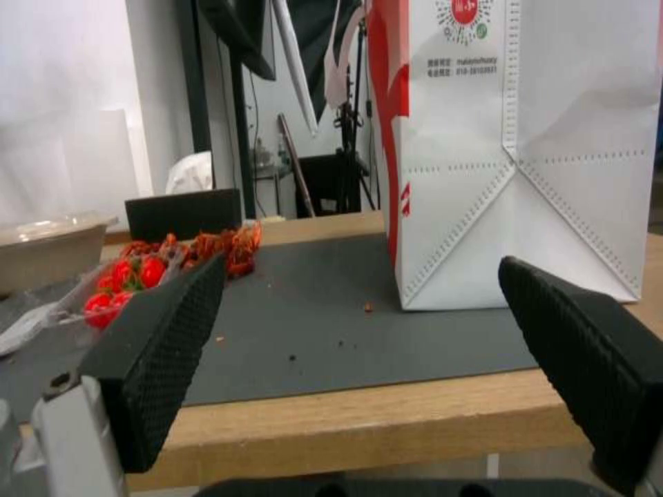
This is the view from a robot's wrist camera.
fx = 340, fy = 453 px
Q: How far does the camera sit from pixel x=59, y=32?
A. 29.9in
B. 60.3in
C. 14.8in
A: A. 29.9in
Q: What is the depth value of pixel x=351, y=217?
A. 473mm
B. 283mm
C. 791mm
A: C. 791mm
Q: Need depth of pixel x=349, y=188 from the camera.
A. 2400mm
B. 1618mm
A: A. 2400mm
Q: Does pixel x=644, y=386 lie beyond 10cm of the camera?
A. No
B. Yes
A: A. No
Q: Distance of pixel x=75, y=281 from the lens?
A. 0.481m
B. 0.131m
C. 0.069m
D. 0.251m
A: A. 0.481m
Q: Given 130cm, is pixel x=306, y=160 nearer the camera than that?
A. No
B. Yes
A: A. No
